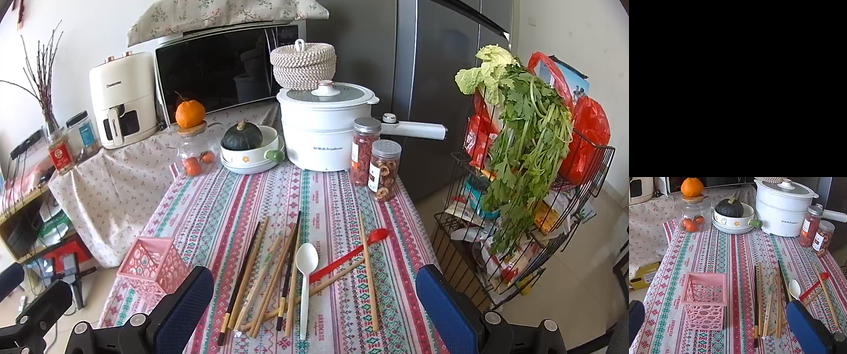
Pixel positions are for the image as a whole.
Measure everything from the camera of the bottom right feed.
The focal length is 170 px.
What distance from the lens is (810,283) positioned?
1.490 feet

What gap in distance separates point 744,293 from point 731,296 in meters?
0.034

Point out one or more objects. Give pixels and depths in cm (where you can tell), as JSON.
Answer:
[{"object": "pink perforated basket", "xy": [704, 299]}, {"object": "white spoon", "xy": [794, 288], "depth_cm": 42.7}, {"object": "red spoon", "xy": [816, 285], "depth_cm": 44.7}]

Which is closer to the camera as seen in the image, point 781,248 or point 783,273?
point 783,273

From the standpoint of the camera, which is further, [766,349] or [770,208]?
[770,208]

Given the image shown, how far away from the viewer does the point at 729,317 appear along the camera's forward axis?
0.357 m

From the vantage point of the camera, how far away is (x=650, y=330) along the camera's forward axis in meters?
0.299

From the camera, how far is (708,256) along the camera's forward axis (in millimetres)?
503

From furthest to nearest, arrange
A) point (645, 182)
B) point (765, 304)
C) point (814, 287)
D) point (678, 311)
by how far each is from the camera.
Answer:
1. point (645, 182)
2. point (814, 287)
3. point (765, 304)
4. point (678, 311)

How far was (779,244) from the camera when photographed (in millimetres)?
587

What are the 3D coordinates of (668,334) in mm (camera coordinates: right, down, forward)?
(-137, 143, 302)

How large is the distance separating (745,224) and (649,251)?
47.4cm

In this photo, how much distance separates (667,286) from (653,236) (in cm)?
40.6

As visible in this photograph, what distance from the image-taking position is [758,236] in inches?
23.99

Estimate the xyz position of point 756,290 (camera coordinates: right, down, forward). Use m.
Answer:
(0.048, 0.061, 0.421)

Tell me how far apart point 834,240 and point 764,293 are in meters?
0.849

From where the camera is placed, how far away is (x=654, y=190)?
0.631 m

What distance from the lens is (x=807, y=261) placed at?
20.80 inches
